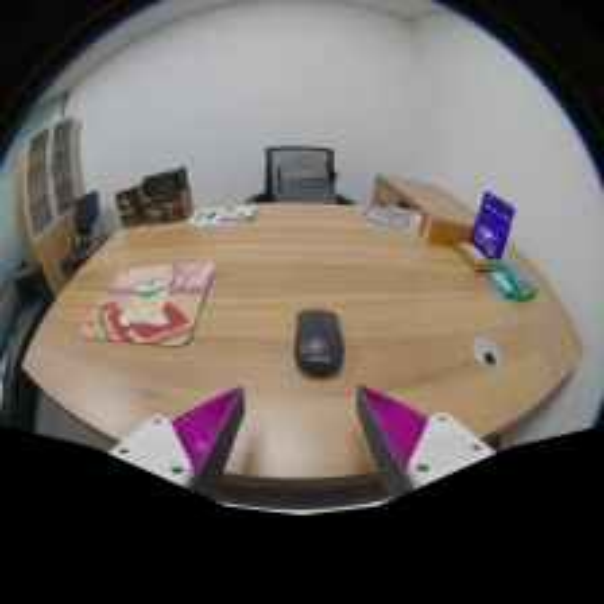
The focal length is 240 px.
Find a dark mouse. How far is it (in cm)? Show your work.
Position in the image: (319, 343)
Edge pixels: (297, 342), (341, 342)
Size in the image = 341 - 297 = 44 px
True size ≈ 5.2 cm
Distance = focal length × true size / size in the image = 240 × 5.2 / 44 = 28.4 cm
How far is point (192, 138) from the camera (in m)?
1.374
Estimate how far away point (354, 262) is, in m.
0.465
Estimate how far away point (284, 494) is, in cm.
68.3
